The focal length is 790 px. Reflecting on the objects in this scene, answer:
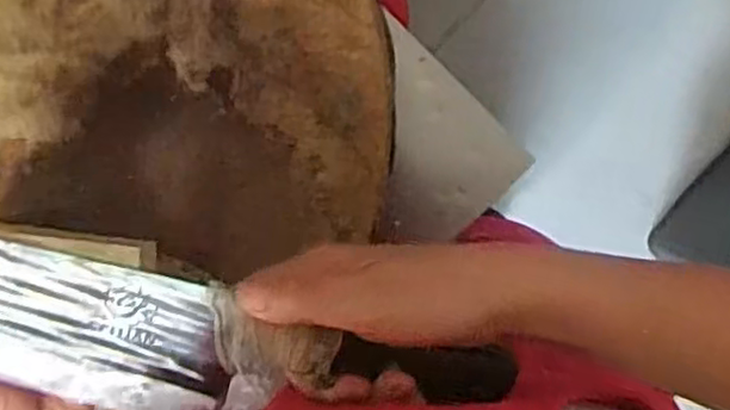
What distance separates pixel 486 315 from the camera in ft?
1.136

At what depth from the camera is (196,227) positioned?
542 millimetres

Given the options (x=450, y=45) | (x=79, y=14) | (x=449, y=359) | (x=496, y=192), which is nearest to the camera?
(x=449, y=359)

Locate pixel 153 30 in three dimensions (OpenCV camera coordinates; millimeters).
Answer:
(-143, -118, 524)

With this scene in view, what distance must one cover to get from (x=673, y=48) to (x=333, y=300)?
118.0cm

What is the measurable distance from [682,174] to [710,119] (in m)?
0.103

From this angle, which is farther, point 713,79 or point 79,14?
point 713,79

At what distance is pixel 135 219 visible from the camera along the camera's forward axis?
0.536 metres

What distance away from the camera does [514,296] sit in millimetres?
352

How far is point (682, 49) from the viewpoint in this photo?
53.15 inches

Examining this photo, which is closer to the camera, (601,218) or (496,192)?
(496,192)

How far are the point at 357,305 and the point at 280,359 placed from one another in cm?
4.0

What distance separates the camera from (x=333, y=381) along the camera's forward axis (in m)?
0.350

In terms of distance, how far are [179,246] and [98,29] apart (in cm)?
15.8

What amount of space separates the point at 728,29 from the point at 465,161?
92.2 cm

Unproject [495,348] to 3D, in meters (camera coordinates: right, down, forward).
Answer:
(0.060, 0.066, 0.373)

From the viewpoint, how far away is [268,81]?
53.0 cm

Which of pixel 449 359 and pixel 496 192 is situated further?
pixel 496 192

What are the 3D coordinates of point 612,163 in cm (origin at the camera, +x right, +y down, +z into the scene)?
(42.0, -7.1, 138.5)

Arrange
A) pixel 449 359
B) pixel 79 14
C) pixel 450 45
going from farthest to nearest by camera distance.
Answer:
pixel 450 45
pixel 79 14
pixel 449 359

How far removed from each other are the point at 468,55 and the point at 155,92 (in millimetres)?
934

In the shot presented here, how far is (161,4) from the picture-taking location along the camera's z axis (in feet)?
1.715

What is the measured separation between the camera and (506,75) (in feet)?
4.553
